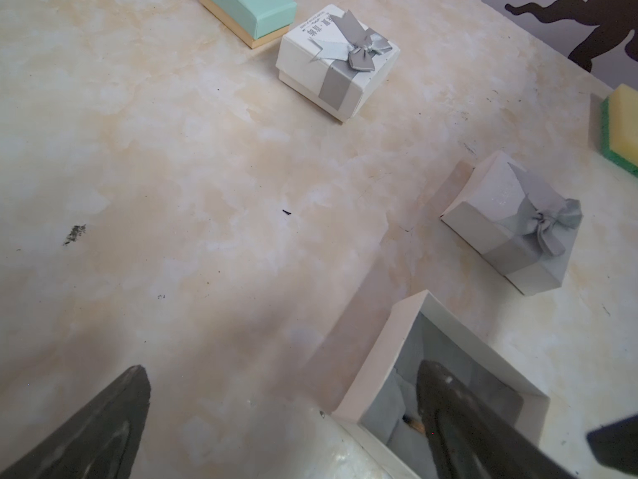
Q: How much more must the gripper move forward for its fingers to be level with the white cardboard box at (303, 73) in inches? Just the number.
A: 7.3
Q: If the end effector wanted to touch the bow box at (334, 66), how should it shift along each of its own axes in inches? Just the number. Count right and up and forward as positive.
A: (1.6, 3.5, 6.7)
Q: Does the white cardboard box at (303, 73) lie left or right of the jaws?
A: right
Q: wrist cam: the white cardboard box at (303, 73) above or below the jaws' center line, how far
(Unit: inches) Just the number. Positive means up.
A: 3.4
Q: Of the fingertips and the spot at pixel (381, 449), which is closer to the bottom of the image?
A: the spot at pixel (381, 449)
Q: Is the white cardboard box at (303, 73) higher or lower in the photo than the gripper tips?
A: higher
